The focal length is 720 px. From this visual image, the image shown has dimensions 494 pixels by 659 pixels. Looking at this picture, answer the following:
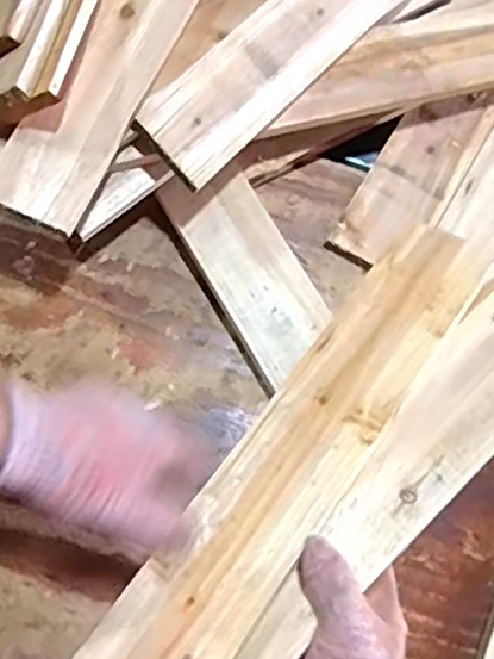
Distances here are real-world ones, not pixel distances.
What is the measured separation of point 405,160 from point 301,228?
11.6cm

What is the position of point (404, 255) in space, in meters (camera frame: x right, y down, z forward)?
(0.128, -0.061, 0.598)

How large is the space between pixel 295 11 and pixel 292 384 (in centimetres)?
32.1

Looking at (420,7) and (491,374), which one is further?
(420,7)

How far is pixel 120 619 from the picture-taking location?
474mm

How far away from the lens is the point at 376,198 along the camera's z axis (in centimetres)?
67.0

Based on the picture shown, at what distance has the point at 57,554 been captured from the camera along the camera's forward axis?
0.594 metres

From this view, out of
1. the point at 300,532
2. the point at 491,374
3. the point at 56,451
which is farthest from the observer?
the point at 491,374

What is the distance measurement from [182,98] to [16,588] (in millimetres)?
416

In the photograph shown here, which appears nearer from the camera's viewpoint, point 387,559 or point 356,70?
point 387,559

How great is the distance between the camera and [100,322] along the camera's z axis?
63.9 cm

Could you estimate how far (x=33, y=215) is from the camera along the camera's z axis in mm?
535

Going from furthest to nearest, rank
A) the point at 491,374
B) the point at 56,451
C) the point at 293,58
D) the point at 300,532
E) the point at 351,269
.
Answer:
the point at 351,269 > the point at 293,58 > the point at 491,374 > the point at 300,532 > the point at 56,451

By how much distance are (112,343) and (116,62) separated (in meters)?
0.241

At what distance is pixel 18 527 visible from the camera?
593 mm

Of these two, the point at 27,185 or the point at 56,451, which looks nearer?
the point at 56,451

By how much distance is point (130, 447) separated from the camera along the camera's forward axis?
18.01 inches

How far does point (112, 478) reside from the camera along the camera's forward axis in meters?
0.444

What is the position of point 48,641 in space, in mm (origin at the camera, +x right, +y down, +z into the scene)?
(-155, 240, 578)

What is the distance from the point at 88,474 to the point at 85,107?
11.60 inches

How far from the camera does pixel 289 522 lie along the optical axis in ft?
1.624

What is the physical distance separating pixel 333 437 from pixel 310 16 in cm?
35.8

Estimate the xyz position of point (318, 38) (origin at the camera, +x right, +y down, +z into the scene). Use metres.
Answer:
(0.063, -0.253, 0.613)
